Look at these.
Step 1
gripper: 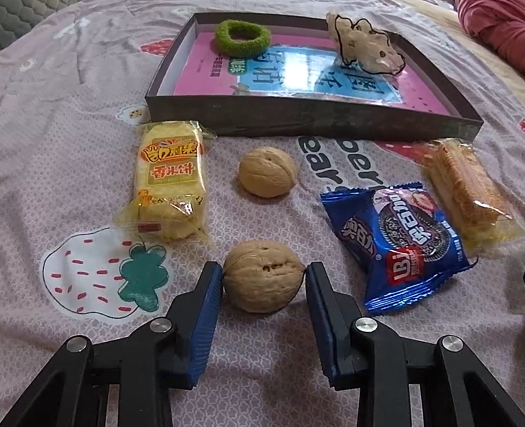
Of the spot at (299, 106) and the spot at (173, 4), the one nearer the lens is the spot at (299, 106).
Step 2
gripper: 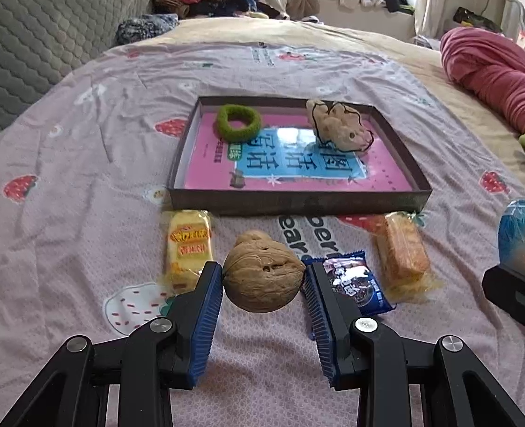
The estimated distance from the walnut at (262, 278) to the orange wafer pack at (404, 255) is 17.8 centimetres.
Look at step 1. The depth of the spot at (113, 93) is 23.9 centimetres.
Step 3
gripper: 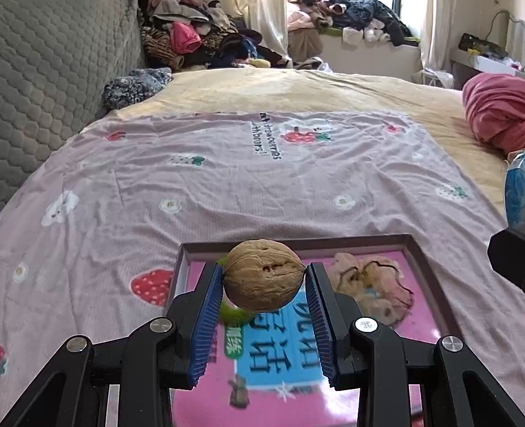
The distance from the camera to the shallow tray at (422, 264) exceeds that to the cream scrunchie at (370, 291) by 5.0 centimetres.
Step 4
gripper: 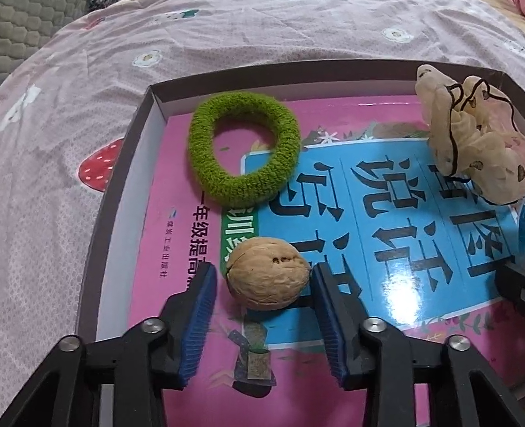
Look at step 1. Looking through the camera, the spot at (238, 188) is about 17.9 centimetres away.
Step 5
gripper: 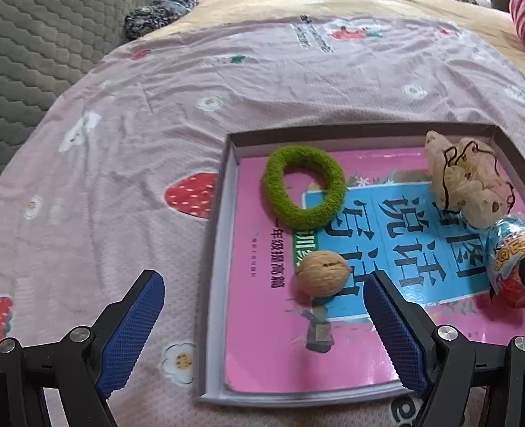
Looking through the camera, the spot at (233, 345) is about 18.0 centimetres away.
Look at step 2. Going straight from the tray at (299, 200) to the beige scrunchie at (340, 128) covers 14.2 centimetres.
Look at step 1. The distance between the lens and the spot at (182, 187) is 14.1 centimetres.
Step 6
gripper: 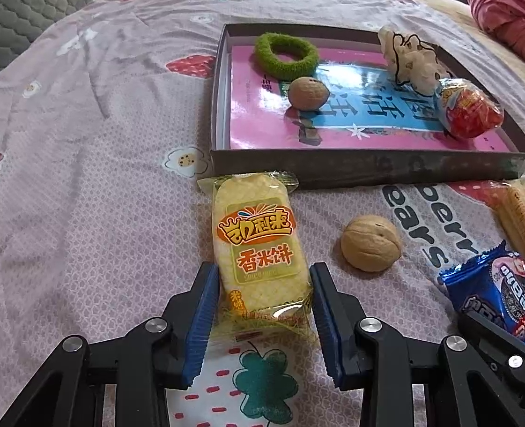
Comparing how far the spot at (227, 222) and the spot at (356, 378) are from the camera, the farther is the spot at (227, 222).
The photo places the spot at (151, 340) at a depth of 7.1 centimetres.
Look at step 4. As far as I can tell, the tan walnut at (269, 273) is 11.1 centimetres from the camera.
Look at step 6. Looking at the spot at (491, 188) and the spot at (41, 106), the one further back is the spot at (41, 106).
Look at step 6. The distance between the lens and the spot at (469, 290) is 12.4 centimetres.
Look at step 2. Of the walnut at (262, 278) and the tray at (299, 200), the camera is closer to the walnut.
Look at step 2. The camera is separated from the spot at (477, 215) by 31.2 centimetres.
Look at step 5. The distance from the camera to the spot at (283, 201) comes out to 22.9 centimetres.
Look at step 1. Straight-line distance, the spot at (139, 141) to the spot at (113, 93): 9.0 centimetres.
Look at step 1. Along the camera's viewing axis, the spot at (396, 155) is 21.2 centimetres out.
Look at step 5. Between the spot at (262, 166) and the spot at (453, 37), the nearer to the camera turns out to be the spot at (262, 166).
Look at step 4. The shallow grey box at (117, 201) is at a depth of 14.6 centimetres.
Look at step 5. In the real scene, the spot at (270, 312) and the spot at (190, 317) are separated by 5.8 centimetres, point to point.
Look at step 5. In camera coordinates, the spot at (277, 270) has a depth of 21.2 centimetres.
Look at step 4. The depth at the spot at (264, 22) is 28.2 centimetres.
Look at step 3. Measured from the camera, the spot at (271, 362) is 26.4 centimetres away.
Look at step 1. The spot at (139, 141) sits 20.0 centimetres from the camera.
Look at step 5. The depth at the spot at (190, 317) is 20.0 centimetres.
